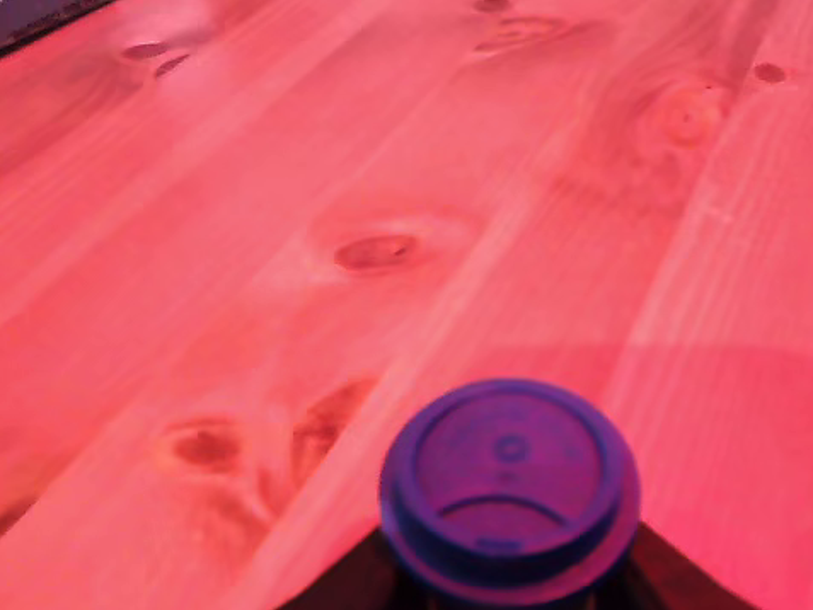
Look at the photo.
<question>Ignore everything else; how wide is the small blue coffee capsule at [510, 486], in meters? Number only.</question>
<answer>0.033</answer>
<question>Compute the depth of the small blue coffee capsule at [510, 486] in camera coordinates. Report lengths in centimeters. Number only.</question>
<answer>10.0</answer>
